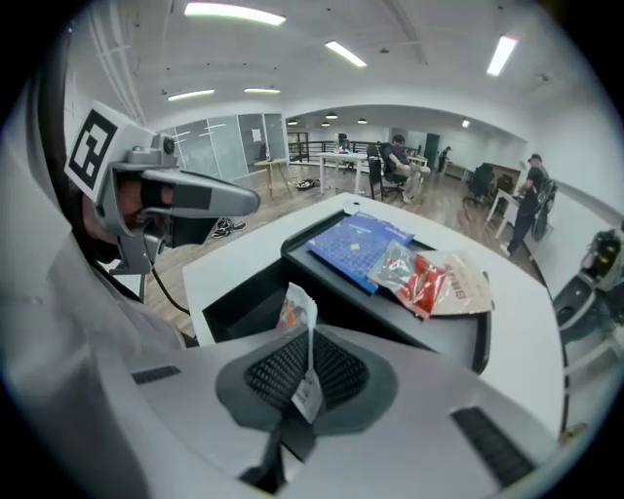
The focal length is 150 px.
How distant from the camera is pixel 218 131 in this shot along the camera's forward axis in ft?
10.803

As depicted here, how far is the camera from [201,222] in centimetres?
13.6

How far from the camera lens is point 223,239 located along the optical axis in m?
1.715

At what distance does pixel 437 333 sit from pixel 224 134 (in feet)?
19.213

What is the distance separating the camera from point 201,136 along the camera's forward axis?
3.034m

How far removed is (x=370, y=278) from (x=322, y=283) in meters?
0.048

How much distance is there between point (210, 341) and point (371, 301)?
0.681 ft

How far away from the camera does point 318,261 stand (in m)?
0.166

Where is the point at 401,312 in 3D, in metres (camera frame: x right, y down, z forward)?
(0.077, 0.053, 0.114)

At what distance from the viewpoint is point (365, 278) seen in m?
0.136

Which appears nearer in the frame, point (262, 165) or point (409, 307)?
point (409, 307)

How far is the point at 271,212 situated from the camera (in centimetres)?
219.7

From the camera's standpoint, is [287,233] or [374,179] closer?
[287,233]

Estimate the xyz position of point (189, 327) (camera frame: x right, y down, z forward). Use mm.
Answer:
(-942, 570, 843)

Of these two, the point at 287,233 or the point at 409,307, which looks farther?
the point at 287,233

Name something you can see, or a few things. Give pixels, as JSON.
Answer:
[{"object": "small packet", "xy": [297, 311]}]

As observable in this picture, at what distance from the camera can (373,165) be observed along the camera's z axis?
6.428ft

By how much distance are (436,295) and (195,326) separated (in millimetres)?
300
